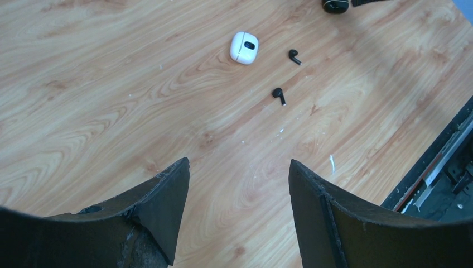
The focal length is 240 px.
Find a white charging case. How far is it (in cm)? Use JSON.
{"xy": [244, 48], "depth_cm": 39.4}
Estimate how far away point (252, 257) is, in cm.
35.2
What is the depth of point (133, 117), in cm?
35.3
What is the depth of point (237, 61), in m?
0.400
